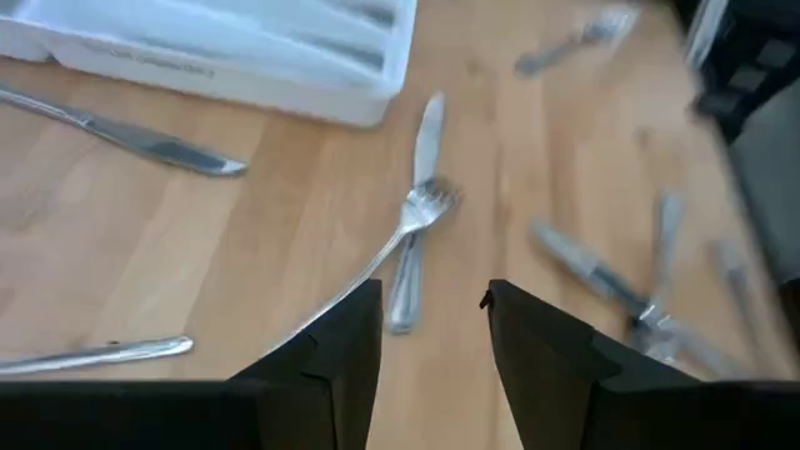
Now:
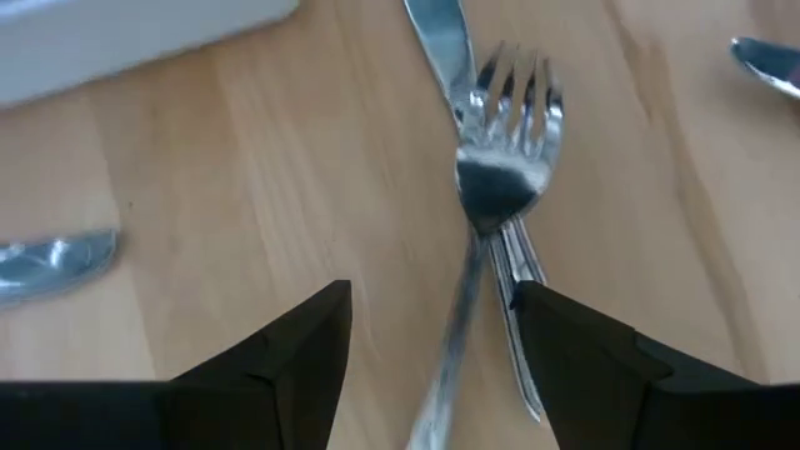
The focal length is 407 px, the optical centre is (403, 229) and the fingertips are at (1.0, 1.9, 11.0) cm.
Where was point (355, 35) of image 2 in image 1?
[390, 144]
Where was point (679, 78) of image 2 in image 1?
[513, 226]
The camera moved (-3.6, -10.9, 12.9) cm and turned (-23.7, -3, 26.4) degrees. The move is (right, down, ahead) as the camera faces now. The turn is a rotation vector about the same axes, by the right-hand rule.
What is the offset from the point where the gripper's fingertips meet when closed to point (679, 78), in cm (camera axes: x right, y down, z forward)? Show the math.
Match in image 1: (513, 226)
Lens distortion: small
With the camera's turn undone = (513, 226) rotated by (23.7, 3, -26.4) degrees = (494, -12)
Disparity in x = 494 − 679 = -185 px
Pixels from centre = 494 − 403 = 91 px
Depth = (focal length × move right − pixels from centre × move ahead) ÷ disparity = (407 × (-3.6) − 91 × 12.9) ÷ (-185) = (-1465.2 − 1173.9) ÷ (-185) = -2639.1 ÷ (-185) = 14.3 cm
Right of the camera = (x − centre x) × depth ÷ focal length = (679 − 403) × 14.3 ÷ 407 = 9.7 cm
Down from the camera = (y − centre y) × depth ÷ focal length = (78 − 229) × 14.3 ÷ 407 = -5.3 cm
From the fingertips = (right, down, depth) − fingertips = (9.7, -5.3, 14.3) − (1.0, 1.9, 11.0) = (8.7, -7.2, 3.3) cm
Between the fingers? no
